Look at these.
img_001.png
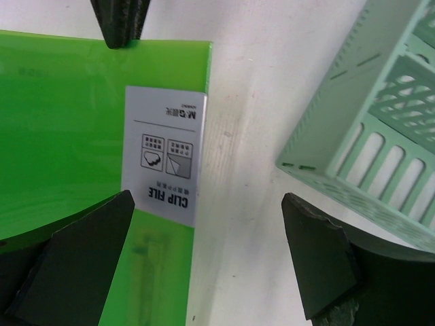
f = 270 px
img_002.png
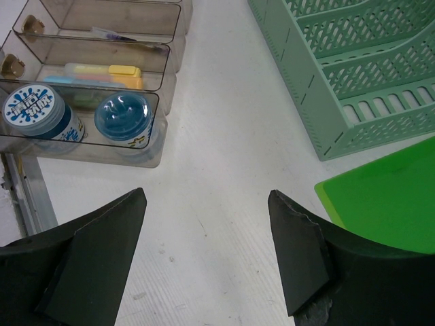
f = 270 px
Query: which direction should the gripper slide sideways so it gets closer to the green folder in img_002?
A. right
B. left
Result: A
